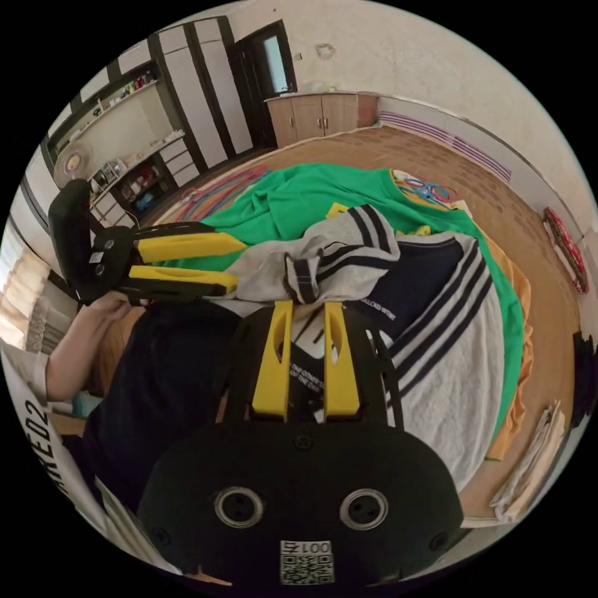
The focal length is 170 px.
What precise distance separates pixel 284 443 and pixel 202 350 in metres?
0.158

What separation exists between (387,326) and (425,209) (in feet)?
0.845

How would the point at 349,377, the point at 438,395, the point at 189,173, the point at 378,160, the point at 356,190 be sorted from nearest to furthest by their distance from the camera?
the point at 349,377 < the point at 438,395 < the point at 356,190 < the point at 378,160 < the point at 189,173

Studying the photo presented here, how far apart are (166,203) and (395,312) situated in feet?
9.521

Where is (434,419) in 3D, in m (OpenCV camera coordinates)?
(0.137, 0.117, 0.123)

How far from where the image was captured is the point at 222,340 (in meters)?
0.170

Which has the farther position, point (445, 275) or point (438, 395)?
point (445, 275)

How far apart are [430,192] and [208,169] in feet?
9.222

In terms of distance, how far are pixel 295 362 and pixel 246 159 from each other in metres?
2.996

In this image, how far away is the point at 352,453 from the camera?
0.130ft

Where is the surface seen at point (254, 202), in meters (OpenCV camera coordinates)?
(-0.092, -0.200, 0.303)

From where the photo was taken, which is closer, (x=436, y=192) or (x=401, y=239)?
(x=401, y=239)

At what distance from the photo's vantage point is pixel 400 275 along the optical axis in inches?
7.49

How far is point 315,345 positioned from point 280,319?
0.258 ft

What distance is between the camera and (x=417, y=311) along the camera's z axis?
17.2 cm

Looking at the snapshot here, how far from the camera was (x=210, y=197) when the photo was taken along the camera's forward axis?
0.491 meters

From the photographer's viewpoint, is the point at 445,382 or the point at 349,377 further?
the point at 445,382

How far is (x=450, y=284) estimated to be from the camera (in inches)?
6.66

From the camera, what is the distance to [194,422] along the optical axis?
13.8 centimetres

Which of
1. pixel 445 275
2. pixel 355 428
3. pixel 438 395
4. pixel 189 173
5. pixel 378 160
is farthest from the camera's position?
pixel 189 173

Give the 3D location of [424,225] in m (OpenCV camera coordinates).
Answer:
(0.213, -0.137, 0.238)

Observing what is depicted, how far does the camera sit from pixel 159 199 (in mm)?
1677

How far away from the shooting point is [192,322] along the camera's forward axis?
181 millimetres
